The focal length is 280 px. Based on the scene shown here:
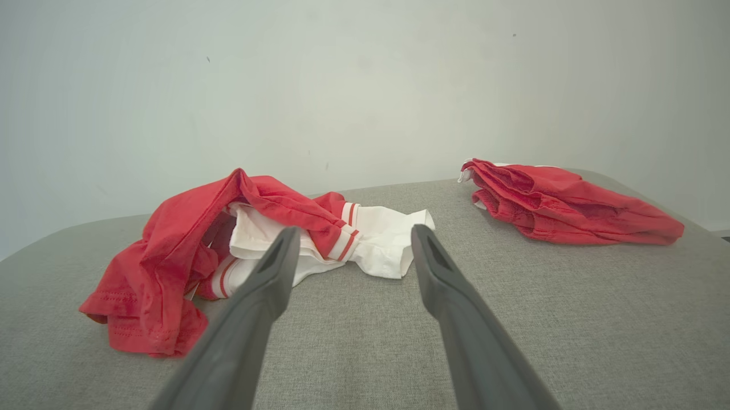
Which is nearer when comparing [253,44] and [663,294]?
[663,294]

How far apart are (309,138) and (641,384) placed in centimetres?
59.2

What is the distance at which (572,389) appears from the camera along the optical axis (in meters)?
0.164

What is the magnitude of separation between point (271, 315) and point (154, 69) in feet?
2.289

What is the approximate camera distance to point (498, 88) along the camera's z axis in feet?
1.732

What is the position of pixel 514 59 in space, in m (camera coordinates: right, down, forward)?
(0.270, -0.309, 0.504)

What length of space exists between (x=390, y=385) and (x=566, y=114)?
61.7cm

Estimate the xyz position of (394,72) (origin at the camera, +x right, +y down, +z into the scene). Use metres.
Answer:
(0.051, -0.293, 0.525)

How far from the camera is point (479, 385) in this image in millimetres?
60

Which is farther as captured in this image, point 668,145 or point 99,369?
point 668,145

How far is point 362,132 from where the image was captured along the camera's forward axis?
580 millimetres

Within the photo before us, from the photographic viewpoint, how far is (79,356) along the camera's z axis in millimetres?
229

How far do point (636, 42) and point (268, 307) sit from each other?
2.433 ft

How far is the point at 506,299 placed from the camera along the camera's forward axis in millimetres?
224

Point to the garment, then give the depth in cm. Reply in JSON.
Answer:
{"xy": [240, 244], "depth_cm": 22.2}

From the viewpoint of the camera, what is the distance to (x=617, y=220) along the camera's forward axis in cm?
25.7

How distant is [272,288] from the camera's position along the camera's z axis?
0.084m

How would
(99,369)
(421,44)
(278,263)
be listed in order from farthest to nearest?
(421,44) > (99,369) > (278,263)
